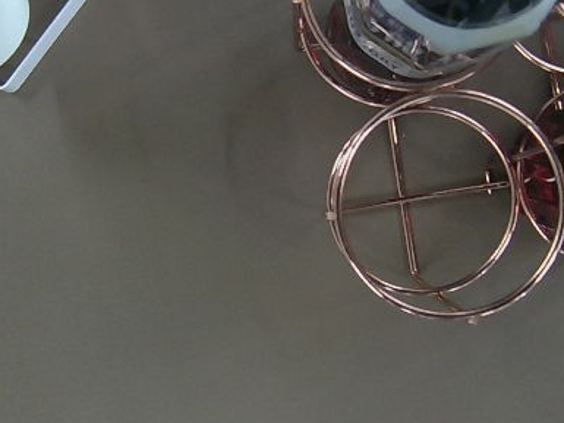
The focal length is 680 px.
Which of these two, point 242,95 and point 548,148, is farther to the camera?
point 242,95

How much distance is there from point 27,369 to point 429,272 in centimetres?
22.7

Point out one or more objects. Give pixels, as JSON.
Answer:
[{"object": "copper wire basket", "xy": [402, 202]}]

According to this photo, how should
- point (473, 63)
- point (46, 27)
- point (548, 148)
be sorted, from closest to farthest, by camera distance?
point (473, 63) → point (548, 148) → point (46, 27)

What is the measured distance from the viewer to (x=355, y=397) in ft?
1.22

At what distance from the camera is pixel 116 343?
374mm

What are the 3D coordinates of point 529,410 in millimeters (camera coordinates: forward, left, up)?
(370, -133, -107)

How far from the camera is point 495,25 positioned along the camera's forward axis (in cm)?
18.1

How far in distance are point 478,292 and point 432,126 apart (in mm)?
92

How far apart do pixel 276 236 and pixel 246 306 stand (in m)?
0.04

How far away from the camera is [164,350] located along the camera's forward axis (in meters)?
0.37

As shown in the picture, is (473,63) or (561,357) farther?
(561,357)

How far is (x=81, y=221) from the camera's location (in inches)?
14.67

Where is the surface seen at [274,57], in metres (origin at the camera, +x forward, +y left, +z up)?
(0.368, 0.004, 0.083)

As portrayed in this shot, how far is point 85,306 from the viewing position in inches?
14.71

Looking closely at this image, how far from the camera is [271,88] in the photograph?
14.52 inches

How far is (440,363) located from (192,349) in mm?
134

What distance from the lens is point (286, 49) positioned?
14.48 inches
